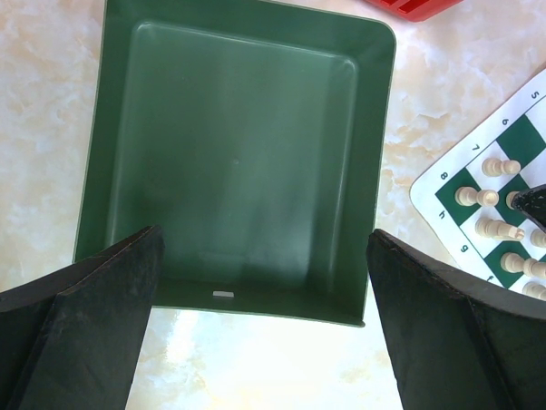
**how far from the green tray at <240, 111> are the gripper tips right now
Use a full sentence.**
The green tray at <240, 111> sits 15 cm from the gripper's fingertips.

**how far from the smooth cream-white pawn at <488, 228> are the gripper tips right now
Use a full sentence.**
The smooth cream-white pawn at <488, 228> sits 24 cm from the gripper's fingertips.

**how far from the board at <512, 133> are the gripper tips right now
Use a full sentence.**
The board at <512, 133> sits 28 cm from the gripper's fingertips.

